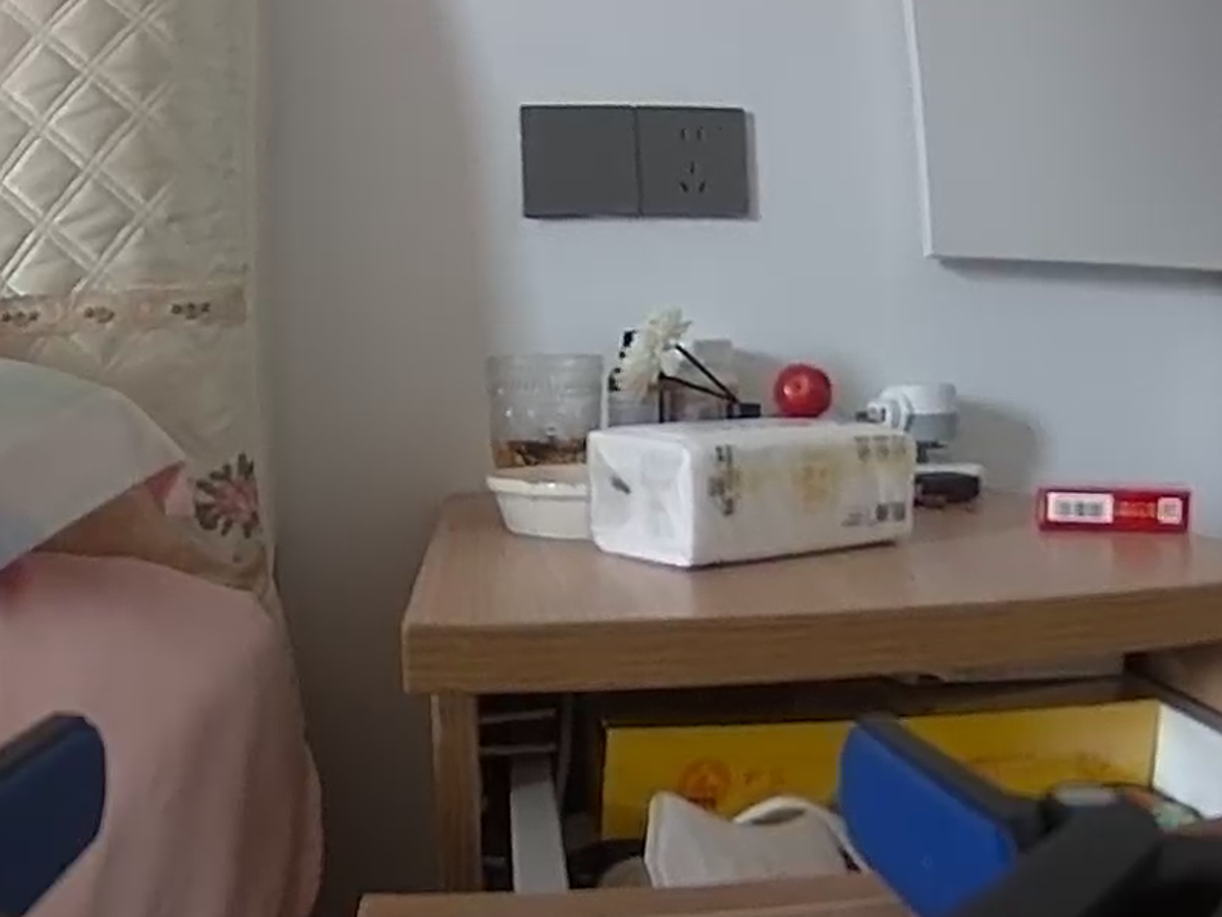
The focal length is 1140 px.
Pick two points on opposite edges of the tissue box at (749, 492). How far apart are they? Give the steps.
Physical size ≈ 15.9 cm
Opposite edges: (590, 500), (912, 484)
Size in pixels = √((912 - 590)² + (500 - 484)²) = 322 px
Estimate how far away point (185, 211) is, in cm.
70.8
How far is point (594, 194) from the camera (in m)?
0.837
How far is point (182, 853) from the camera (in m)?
0.400
